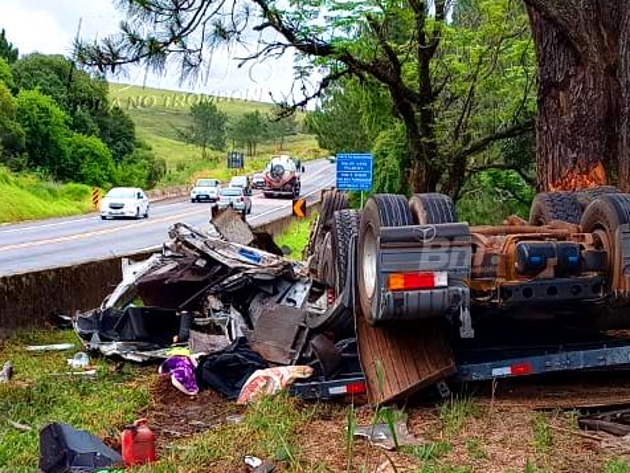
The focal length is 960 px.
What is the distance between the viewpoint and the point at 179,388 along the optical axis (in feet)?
28.3

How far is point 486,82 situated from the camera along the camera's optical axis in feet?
62.2

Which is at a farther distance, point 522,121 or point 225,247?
point 522,121

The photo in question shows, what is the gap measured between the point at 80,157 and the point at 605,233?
58.2m

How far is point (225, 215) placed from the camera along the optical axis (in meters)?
13.2

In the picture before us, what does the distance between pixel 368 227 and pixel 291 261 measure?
3.96 m

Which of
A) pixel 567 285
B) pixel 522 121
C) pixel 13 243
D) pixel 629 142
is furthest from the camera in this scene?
pixel 13 243

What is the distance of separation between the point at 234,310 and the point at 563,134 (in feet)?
13.3

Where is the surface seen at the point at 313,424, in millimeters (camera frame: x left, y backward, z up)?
(8, -7069, -1377)

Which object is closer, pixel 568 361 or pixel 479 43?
pixel 568 361

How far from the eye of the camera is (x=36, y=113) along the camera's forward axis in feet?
192

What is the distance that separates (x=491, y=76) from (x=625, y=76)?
898cm

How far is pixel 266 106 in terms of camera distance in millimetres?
19072

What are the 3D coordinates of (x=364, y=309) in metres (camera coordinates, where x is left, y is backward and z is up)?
(-0.38, -7.21, -0.55)

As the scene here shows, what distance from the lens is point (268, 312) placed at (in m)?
9.20

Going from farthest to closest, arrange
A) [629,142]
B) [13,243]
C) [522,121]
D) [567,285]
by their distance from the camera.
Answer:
1. [13,243]
2. [522,121]
3. [629,142]
4. [567,285]

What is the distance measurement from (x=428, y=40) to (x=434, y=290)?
12982 mm

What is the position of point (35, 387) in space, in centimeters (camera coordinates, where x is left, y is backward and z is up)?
(235, -850, -128)

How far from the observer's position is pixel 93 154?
210 ft

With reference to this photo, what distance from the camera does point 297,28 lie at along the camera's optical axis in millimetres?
17165

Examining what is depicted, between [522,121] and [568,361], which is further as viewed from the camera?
[522,121]

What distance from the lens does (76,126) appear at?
6447 cm

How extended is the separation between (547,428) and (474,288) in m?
1.17
